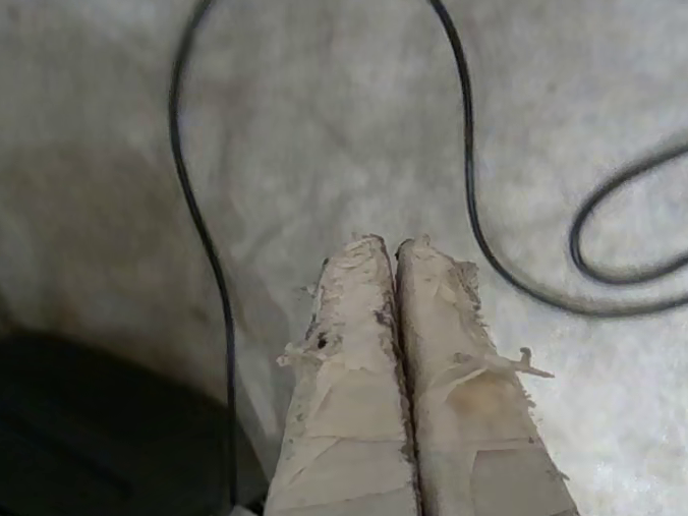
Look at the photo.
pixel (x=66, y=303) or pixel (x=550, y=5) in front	pixel (x=550, y=5)
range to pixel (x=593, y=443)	55.4 cm
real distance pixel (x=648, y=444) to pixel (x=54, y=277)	50.6 cm
